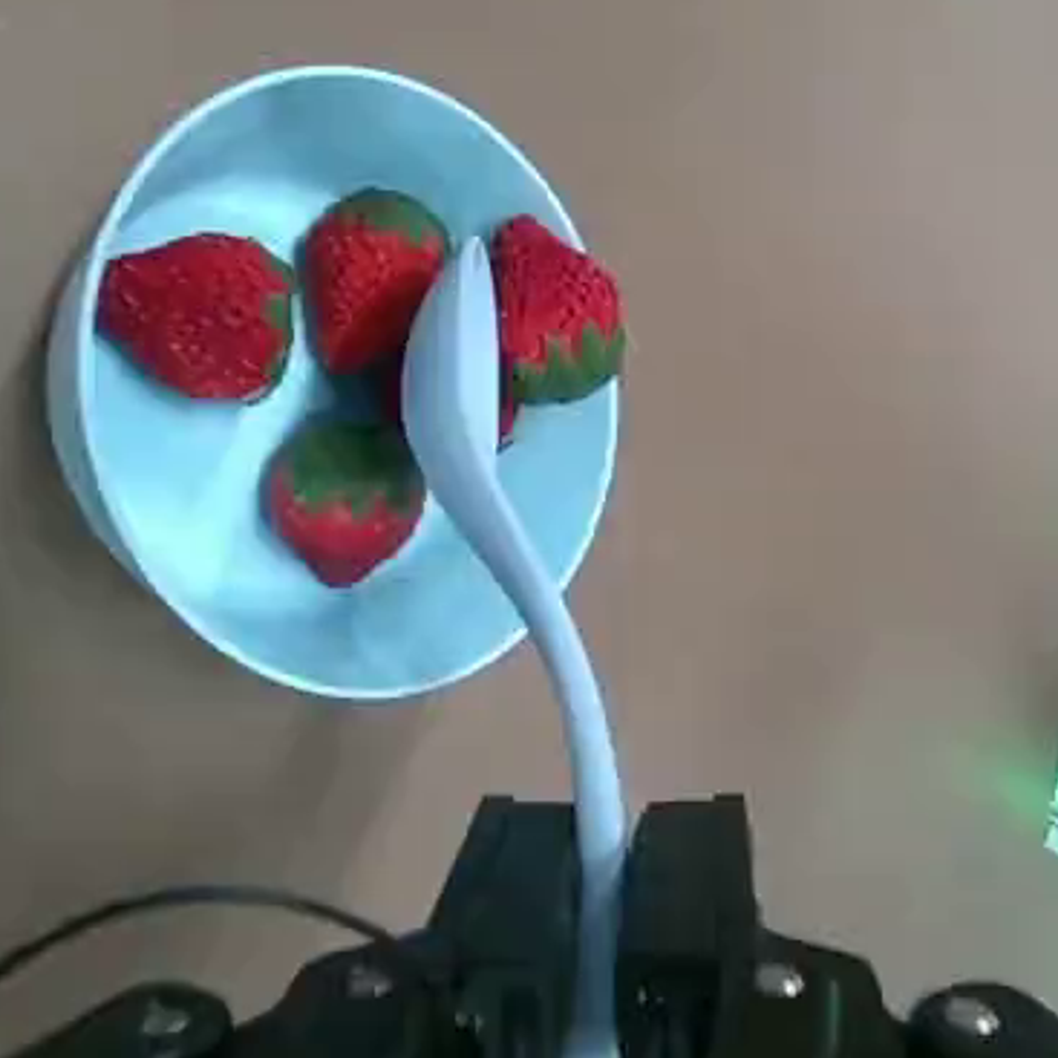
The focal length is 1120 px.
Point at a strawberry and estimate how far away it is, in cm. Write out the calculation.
Location: (203, 315)
Opposite edges: (189, 397), (197, 236)
Size in pixels = √((197 − 189)² + (397 − 236)²) = 161 px
Real size ≈ 3.0 cm
Distance = focal length × real size / size in pixels = 1120 × 3.0 / 161 = 20.9 cm
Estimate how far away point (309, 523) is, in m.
0.23
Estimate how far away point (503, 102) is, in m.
0.29
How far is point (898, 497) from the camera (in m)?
0.43
